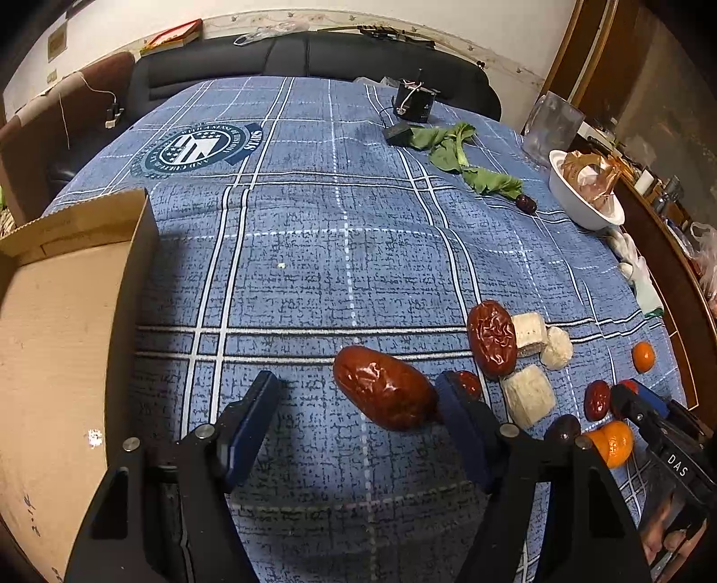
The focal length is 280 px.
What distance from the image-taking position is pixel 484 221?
0.704ft

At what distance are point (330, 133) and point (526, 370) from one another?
0.970ft

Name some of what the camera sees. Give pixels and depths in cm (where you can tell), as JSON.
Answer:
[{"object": "blue checked tablecloth", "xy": [313, 224], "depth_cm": 17.3}, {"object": "large red date", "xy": [386, 388], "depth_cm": 10.4}, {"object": "open cardboard box", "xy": [66, 314]}]

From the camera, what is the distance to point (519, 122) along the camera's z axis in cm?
110.1

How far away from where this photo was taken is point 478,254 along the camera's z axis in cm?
19.3

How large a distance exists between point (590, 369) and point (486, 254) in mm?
132

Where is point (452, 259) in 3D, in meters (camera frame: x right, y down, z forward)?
(0.066, -0.029, 0.182)

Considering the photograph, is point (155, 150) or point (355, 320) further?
point (155, 150)

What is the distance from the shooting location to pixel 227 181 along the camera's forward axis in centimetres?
19.7

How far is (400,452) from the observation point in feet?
0.375

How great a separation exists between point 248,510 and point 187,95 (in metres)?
0.559

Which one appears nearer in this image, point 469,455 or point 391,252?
point 469,455

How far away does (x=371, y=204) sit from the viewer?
20.3cm

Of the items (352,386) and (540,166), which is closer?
(352,386)

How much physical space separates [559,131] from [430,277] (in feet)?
1.398

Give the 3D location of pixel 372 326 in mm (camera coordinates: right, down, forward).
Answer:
(8, 13, 148)

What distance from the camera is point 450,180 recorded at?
0.832 feet

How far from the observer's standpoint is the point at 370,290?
0.161 metres
